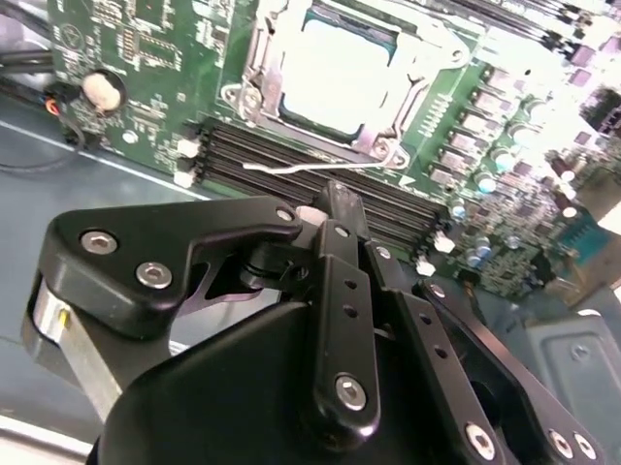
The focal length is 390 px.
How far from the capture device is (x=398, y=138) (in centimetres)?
19.3

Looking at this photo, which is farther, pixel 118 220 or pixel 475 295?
pixel 475 295

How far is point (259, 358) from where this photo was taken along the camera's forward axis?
72 millimetres

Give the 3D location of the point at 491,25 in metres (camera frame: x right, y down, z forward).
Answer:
(0.076, -0.086, 0.160)

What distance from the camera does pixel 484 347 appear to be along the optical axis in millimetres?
105

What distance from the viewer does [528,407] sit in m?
0.087

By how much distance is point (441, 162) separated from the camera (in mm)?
195

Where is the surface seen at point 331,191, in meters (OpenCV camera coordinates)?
(0.009, -0.015, 0.154)

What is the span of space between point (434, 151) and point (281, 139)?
8.0 centimetres

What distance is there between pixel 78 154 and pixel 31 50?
2.39 inches

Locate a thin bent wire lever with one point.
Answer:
[291, 166]

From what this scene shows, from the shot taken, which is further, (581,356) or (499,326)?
(499,326)

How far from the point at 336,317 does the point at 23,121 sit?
24.9 centimetres

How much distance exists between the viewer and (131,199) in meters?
0.216

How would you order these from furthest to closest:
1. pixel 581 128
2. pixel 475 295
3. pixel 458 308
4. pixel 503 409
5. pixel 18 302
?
pixel 475 295
pixel 581 128
pixel 18 302
pixel 458 308
pixel 503 409

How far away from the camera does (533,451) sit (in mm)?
80

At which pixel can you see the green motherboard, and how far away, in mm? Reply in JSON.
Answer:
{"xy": [146, 57], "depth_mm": 194}

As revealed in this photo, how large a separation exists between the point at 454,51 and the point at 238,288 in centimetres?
13.9

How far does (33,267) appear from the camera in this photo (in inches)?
6.55
